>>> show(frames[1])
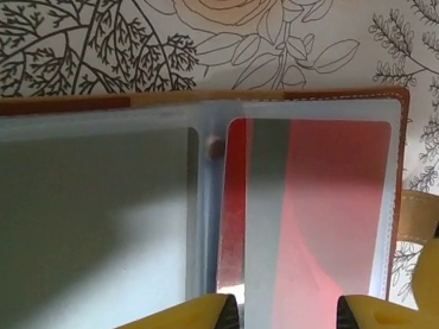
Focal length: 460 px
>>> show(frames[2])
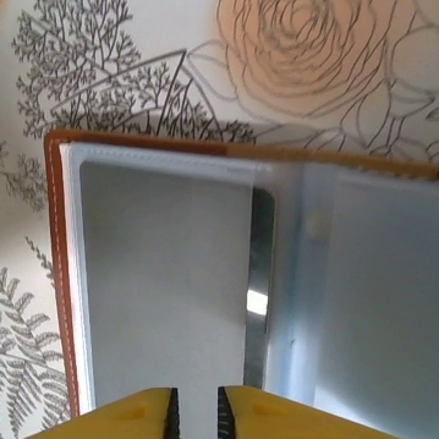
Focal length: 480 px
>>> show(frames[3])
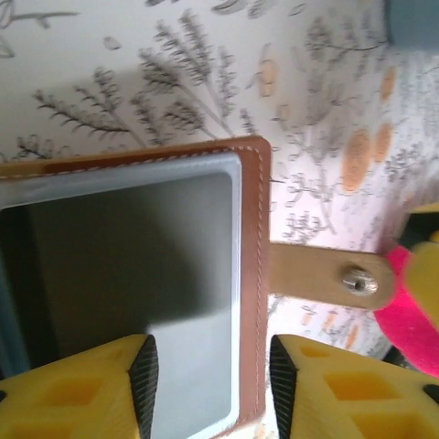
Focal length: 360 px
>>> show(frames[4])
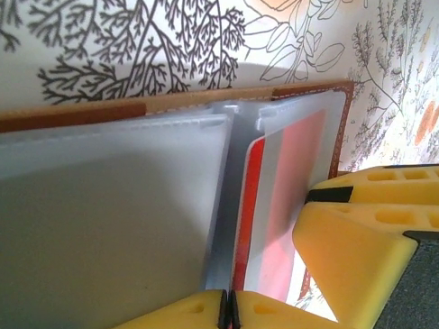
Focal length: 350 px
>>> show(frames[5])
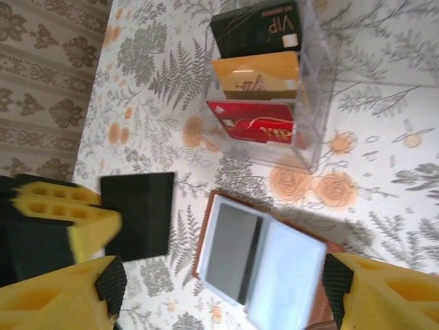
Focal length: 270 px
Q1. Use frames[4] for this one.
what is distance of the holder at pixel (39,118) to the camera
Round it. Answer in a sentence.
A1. The distance from the camera to the holder at pixel (39,118) is 5 cm.

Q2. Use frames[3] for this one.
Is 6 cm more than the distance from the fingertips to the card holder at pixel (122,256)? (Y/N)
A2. Y

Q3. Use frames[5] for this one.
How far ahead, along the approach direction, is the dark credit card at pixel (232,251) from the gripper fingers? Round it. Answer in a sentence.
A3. Depth-wise, along the approach, the dark credit card at pixel (232,251) lies in front of the fingers by 13 cm.

